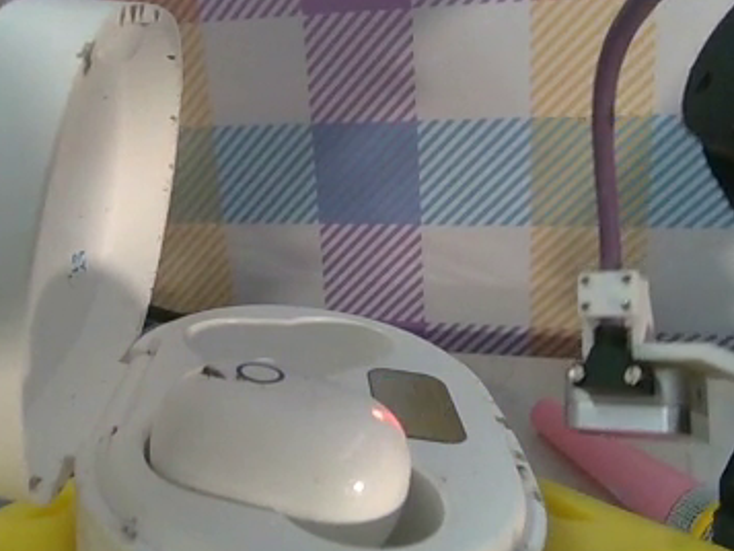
Can you tell how much farther the camera is from pixel (467,175) than from pixel (122,420)? Roughly is fine.
=> 59 centimeters
the depth at pixel (149,469)? Roughly is fine.
=> 6 centimeters
Find the depth of pixel (247,332). Roughly is fine.
=> 9 centimeters
Checking: how far is pixel (247,332) from pixel (685,434)? Roughly is fine.
=> 23 centimeters
Compared with pixel (445,190), is pixel (136,533) closer to the camera? (yes/no)
=> yes
How far away does pixel (685,434) sit from the point where this was shot? Roughly is fine.
=> 28 centimeters
What's the 3D distance pixel (136,533) to pixel (467,175)? Roughly is fine.
=> 62 centimeters
